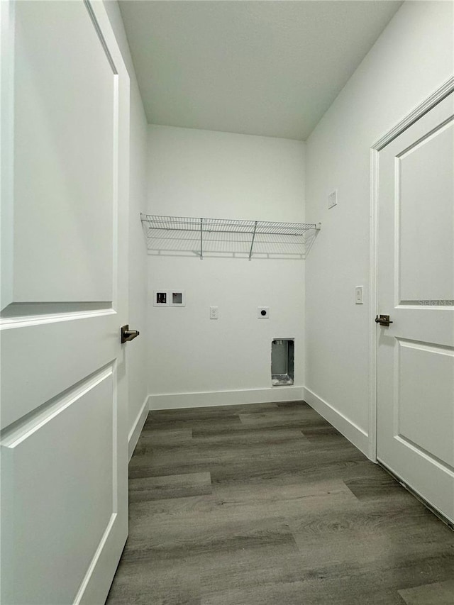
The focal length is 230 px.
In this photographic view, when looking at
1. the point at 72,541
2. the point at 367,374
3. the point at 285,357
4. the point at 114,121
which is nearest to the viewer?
the point at 72,541

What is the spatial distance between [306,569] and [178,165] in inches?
108

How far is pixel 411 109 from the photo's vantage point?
47.9 inches

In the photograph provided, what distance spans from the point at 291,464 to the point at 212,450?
1.69ft

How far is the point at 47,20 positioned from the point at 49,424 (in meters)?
0.88

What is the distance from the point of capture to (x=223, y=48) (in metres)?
1.49

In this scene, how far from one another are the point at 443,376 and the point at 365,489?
28.9 inches

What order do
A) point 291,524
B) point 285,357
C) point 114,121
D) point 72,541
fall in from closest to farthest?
point 72,541
point 114,121
point 291,524
point 285,357

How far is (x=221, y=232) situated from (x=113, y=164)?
1.42 m

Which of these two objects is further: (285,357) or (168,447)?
(285,357)

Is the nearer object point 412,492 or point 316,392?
point 412,492

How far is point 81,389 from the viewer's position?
651 mm

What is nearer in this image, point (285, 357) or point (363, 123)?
point (363, 123)

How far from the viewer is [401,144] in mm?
1293

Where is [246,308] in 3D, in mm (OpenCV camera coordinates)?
(193, 56, 2281)

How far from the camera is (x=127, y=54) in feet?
4.78

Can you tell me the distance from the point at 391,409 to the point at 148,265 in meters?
2.11

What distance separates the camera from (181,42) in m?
1.46

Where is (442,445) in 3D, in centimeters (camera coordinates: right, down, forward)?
(102, 68, 109)

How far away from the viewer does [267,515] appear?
1.09 m

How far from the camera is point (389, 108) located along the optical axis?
1.36 metres

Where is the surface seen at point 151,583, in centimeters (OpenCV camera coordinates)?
(-27, 101, 83)

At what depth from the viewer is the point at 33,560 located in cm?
44
